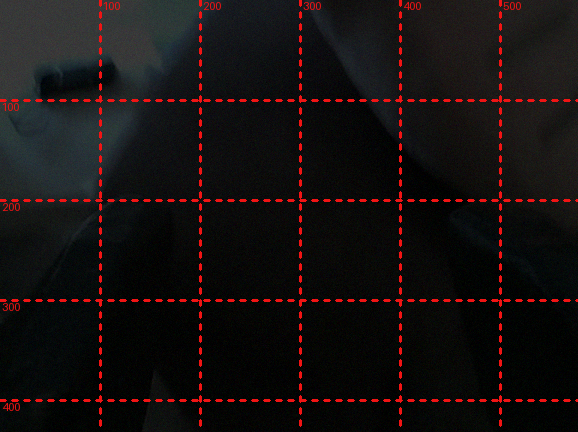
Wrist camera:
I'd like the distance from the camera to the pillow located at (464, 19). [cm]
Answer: 30.6
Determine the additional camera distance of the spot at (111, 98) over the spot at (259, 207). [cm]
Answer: 52.5
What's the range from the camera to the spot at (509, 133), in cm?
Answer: 32.2
